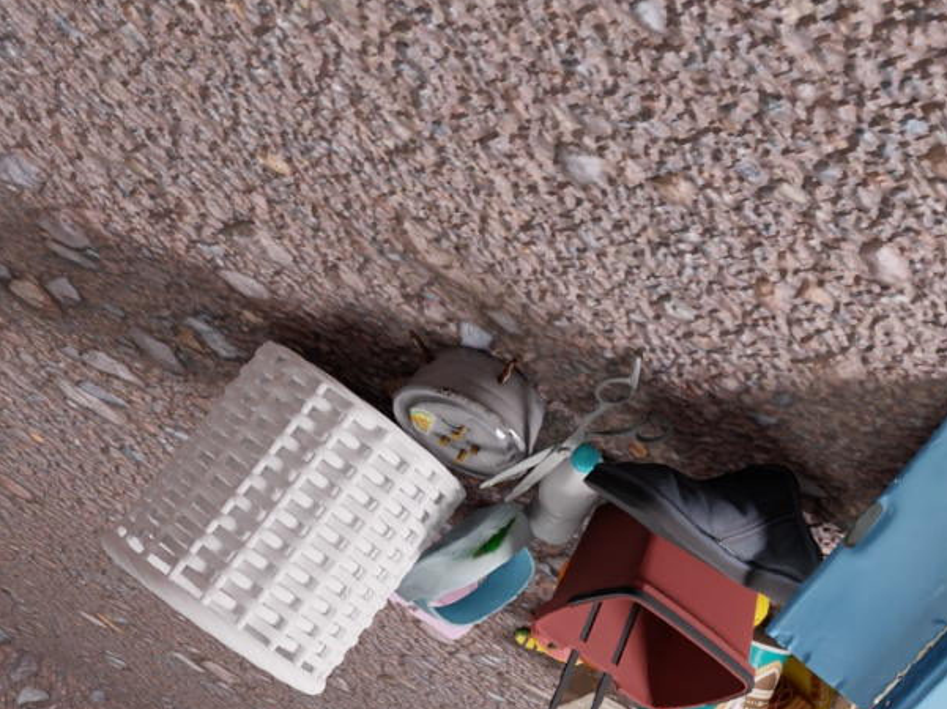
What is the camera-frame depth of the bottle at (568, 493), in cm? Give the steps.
Edge pixels: (596, 447), (537, 540)
Real size parallel to the image plane: about 8.1 cm
Apparent size = sqrt((596 - 537)^2 + (540 - 447)^2) = 110 px
Focal length: about 1450 px
Depth = focal length * real size / apparent size = 1450 * 8.1 / 110 = 106.8 cm
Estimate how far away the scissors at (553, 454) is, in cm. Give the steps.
Edge pixels: (485, 489), (642, 357)
Real size parallel to the image plane: about 13.5 cm
Apparent size = sqrt((642 - 485)^2 + (489 - 357)^2) = 205 px
Depth = focal length * real size / apparent size = 1450 * 13.5 / 205 = 95.5 cm
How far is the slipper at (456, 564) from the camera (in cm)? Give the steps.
Edge pixels: (416, 609), (528, 516)
Real size parallel to the image plane: about 11.6 cm
Apparent size = sqrt((528 - 416)^2 + (609 - 516)^2) = 146 px
Depth = focal length * real size / apparent size = 1450 * 11.6 / 146 = 115.2 cm
